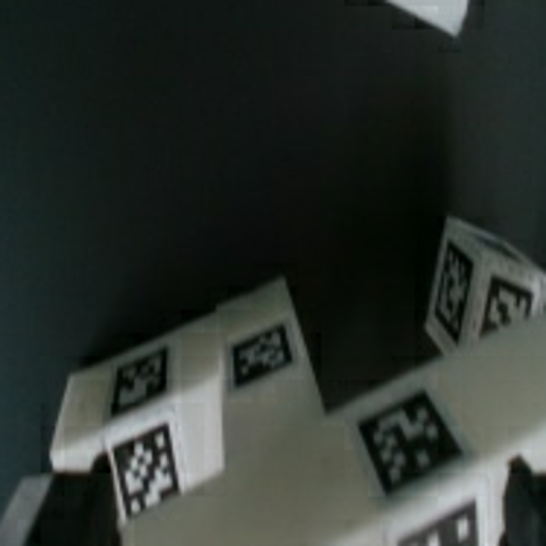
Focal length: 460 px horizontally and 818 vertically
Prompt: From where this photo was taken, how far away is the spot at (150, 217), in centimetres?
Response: About 18.5 cm.

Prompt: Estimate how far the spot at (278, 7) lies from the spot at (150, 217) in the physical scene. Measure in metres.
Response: Looks like 0.069 m.

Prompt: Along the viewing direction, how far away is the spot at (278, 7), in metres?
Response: Approximately 0.179 m.

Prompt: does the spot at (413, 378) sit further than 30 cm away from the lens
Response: nope

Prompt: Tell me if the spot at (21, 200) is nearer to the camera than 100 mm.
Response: nope

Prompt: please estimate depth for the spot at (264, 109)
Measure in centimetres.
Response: I'd estimate 18.5 cm.

